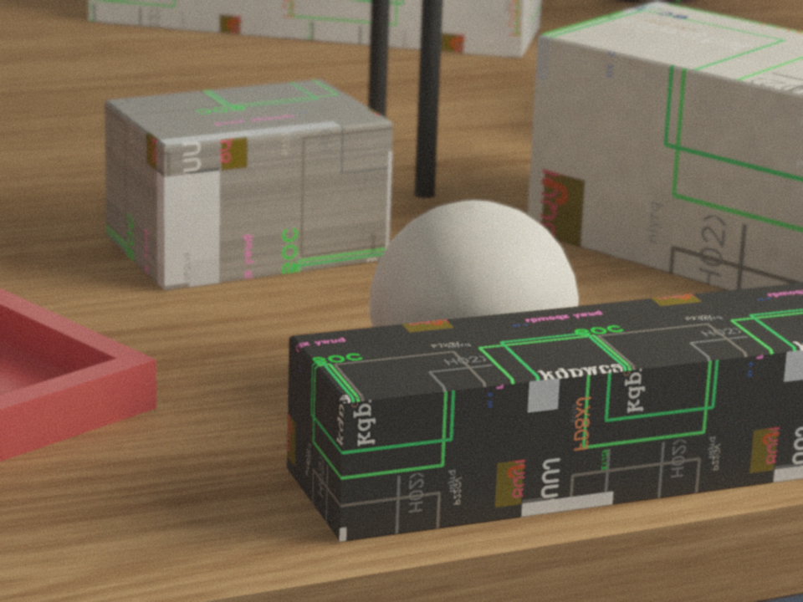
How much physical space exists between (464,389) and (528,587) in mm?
53

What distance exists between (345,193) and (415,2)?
278 millimetres

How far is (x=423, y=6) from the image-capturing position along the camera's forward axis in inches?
29.89

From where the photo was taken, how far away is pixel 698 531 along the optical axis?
0.559 meters

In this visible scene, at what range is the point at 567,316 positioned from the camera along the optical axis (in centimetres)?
57.7

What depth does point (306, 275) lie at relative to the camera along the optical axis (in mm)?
706

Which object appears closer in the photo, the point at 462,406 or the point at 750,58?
the point at 462,406

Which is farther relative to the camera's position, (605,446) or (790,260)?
(790,260)

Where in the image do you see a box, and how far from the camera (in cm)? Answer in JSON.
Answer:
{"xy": [247, 182], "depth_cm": 68.8}

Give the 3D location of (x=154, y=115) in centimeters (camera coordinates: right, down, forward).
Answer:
(-7.8, -5.8, 70.0)

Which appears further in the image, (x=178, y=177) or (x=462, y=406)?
(x=178, y=177)

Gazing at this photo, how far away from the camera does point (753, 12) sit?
1.060 m

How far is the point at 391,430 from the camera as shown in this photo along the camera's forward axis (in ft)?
1.735

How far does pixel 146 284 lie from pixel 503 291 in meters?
0.155

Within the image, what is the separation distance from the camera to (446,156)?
2.721ft

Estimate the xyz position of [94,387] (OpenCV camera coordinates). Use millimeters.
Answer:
(-81, 23, 588)

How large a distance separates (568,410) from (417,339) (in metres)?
0.043

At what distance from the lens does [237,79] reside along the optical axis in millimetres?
919
